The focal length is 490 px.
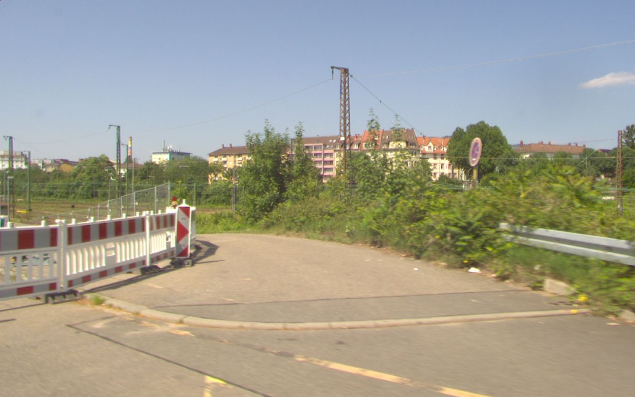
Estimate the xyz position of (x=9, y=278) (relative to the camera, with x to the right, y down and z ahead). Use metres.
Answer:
(-5.38, 1.34, 8.81)

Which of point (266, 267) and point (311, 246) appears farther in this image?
point (311, 246)

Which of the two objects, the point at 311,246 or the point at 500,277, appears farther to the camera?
the point at 311,246

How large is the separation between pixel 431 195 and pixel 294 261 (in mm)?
3795

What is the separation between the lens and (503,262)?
26.0ft

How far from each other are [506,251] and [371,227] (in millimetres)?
4624

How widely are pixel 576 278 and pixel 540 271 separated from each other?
69cm

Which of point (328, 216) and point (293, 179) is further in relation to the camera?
point (293, 179)

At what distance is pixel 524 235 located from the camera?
825cm

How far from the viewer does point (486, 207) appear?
892 centimetres

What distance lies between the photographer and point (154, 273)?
29.7 ft

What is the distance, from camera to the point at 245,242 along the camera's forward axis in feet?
49.5

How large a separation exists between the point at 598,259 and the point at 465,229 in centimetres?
309

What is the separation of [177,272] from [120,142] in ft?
223

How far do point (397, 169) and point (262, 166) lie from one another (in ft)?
29.3

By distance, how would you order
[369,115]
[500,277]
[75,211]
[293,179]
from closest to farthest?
1. [500,277]
2. [369,115]
3. [293,179]
4. [75,211]

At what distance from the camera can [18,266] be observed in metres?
10.0

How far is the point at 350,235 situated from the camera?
14212 mm

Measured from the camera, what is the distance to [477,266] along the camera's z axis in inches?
348

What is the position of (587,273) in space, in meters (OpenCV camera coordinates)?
(3.74, 1.00, 6.61)

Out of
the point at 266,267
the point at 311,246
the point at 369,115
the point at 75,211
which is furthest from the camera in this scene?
the point at 75,211

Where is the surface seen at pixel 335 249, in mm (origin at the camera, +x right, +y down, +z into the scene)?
(473, 1256, 12635)

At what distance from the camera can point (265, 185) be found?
23.9 metres
